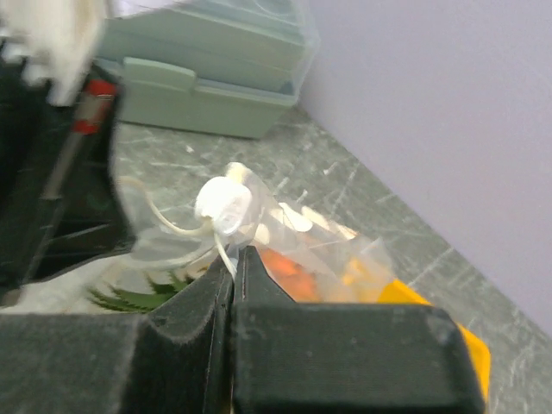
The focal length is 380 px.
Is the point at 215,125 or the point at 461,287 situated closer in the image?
the point at 215,125

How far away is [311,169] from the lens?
0.68m

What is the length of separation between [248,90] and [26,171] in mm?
447

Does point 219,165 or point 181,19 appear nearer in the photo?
point 181,19

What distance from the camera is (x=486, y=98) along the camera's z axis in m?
0.57

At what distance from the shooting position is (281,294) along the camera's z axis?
9.1 cm

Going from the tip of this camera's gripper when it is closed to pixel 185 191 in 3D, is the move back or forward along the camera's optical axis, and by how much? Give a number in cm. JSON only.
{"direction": "forward", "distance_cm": 39.8}

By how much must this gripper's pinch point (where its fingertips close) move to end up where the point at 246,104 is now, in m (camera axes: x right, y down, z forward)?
(-0.031, -0.171, 0.408)

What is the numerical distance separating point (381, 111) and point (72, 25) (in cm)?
62.2

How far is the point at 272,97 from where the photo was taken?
1.823ft

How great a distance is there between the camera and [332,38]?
652 millimetres

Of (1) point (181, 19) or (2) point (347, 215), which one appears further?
(2) point (347, 215)

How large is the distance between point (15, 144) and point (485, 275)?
2.611ft

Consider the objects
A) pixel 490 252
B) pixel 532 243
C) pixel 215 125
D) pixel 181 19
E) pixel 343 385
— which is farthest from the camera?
pixel 490 252

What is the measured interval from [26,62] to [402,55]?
59.0cm

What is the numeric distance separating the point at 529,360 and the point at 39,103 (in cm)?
81.4

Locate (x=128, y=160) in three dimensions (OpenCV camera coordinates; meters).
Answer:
(-0.216, -0.067, 0.532)

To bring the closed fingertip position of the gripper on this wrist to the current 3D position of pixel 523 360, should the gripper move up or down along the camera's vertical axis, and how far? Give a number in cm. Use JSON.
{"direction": "down", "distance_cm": 24.7}

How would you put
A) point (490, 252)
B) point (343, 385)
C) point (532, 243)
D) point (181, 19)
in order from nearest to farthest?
point (343, 385) < point (181, 19) < point (532, 243) < point (490, 252)

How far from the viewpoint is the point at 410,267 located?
66.1 cm

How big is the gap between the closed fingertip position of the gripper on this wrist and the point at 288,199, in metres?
0.47

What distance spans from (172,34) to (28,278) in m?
0.38

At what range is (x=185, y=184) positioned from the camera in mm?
553

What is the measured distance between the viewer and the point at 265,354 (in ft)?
0.10

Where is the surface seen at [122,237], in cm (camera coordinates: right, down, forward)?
(-8.9, 1.8, 21.2)

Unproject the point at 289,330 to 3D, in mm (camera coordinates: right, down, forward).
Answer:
(1, 11, 33)

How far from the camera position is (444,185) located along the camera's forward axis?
26.93 inches
